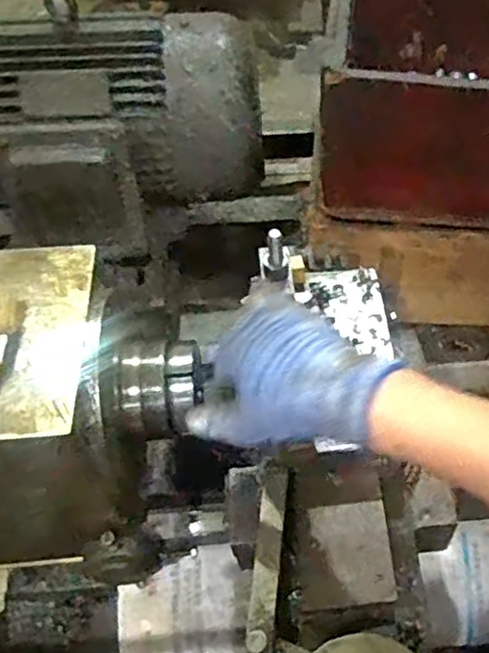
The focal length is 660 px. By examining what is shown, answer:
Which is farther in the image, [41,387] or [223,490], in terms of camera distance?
[223,490]

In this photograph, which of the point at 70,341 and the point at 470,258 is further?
the point at 470,258

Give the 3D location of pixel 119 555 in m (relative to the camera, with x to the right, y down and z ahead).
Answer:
(-0.095, 0.178, 0.523)

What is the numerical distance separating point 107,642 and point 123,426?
0.911 ft

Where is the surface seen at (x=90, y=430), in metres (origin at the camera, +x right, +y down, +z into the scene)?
(-0.094, 0.066, 0.426)

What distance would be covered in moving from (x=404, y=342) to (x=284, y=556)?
0.232 meters

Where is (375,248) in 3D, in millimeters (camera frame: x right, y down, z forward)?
(140, -81, 691)

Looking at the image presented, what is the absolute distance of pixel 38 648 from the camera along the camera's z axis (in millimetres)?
631

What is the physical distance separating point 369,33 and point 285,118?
15.62 inches

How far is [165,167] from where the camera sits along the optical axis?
2.285ft

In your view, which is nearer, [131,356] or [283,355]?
[283,355]

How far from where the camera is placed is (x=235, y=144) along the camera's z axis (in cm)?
69.6

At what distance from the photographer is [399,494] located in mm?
507

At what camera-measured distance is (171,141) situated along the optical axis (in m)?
0.679

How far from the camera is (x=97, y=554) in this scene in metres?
0.525

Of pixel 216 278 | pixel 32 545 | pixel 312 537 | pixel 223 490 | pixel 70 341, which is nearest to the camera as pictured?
pixel 70 341

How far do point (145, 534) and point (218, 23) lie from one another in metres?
0.498

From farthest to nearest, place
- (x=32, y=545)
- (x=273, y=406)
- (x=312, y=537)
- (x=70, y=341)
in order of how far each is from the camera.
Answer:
(x=32, y=545), (x=312, y=537), (x=70, y=341), (x=273, y=406)

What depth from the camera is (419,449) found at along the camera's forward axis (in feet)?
1.151

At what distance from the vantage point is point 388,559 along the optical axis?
1.534 feet

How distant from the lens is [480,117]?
1.825ft

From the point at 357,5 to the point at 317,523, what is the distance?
1.803 ft

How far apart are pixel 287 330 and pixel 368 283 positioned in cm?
20.3
